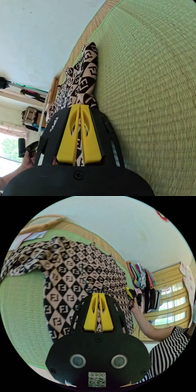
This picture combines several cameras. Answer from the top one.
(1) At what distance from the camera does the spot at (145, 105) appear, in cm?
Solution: 7.9 cm
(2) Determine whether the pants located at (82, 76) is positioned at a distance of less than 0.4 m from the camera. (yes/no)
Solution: Yes
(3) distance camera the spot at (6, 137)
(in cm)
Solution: 154.6 cm
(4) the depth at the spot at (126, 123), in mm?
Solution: 90 mm
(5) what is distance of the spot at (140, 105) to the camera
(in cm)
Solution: 8.3 cm
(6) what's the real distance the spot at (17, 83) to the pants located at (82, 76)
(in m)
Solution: 1.294 m
